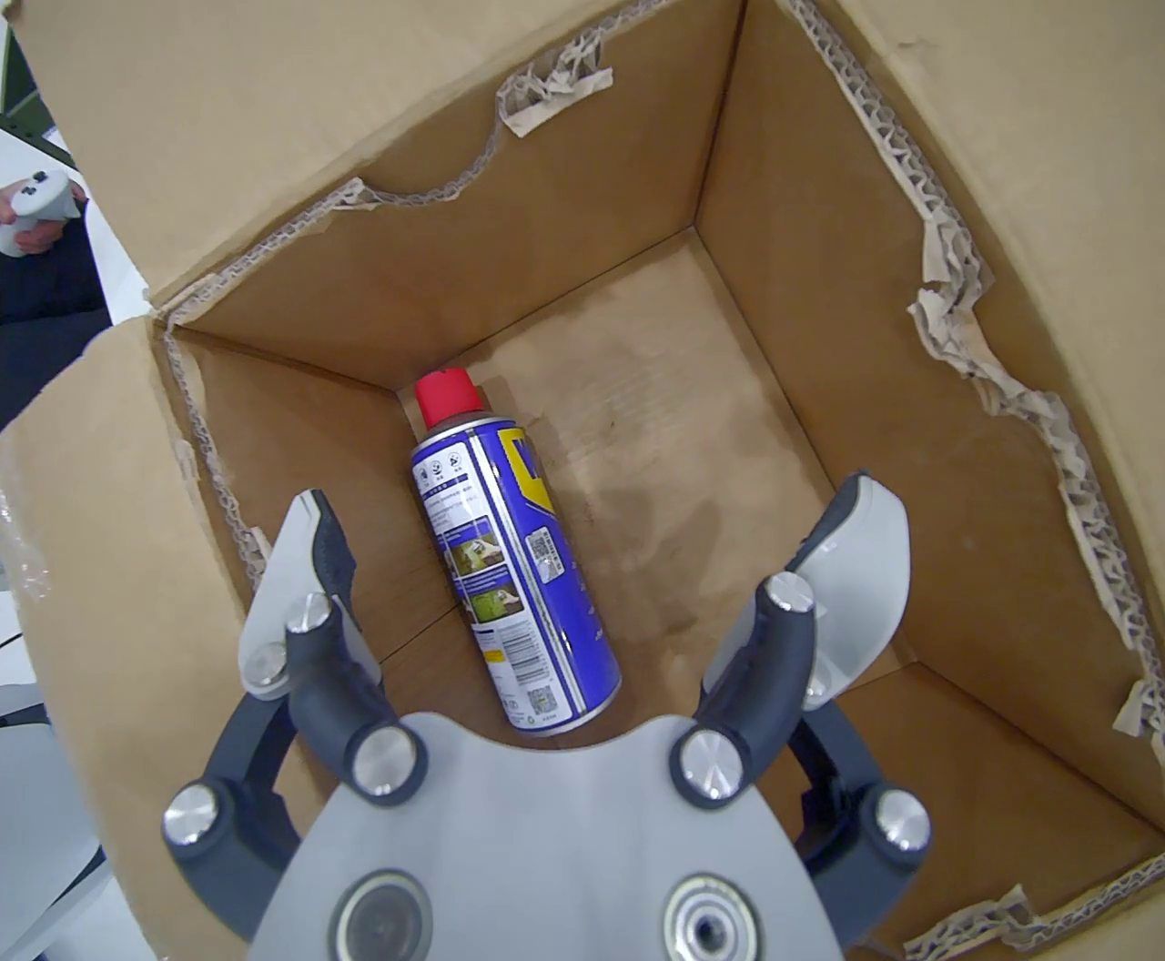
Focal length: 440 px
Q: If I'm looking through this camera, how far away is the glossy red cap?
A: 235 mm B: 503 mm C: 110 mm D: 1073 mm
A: A: 235 mm
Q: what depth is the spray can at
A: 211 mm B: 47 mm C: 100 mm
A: A: 211 mm
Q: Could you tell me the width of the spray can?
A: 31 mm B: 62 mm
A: B: 62 mm
